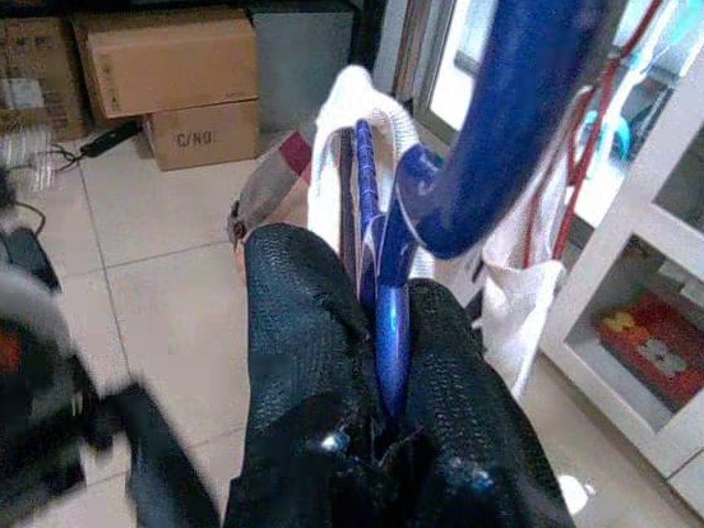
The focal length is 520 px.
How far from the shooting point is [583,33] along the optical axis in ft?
0.147

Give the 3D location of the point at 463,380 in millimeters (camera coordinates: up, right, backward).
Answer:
(-15, 14, -66)

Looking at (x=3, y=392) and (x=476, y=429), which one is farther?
(x=3, y=392)

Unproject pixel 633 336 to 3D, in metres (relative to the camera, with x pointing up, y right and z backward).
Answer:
(-0.141, 0.549, -1.023)

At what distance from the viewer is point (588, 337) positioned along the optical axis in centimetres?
107.5

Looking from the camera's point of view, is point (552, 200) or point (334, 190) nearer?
point (334, 190)

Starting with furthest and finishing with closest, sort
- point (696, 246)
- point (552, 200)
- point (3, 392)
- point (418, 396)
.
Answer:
point (696, 246)
point (552, 200)
point (3, 392)
point (418, 396)

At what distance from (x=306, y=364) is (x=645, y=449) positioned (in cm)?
108.2

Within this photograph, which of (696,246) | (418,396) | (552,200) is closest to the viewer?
(418,396)

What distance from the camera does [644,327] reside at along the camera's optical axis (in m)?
1.014

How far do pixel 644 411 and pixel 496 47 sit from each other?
1.107 meters

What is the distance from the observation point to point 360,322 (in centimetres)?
7.1

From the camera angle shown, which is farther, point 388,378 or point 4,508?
point 4,508

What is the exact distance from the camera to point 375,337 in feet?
0.241

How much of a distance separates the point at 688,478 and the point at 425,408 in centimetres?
105.7

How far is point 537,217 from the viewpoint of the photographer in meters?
0.392

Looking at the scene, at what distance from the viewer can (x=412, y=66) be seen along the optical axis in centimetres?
50.2

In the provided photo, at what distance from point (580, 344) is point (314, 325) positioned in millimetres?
1113

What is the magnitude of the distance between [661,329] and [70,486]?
3.485 ft

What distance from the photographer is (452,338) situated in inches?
2.85

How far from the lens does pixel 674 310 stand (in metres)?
0.951

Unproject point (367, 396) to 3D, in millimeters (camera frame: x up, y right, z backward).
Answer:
(-16, 2, -62)
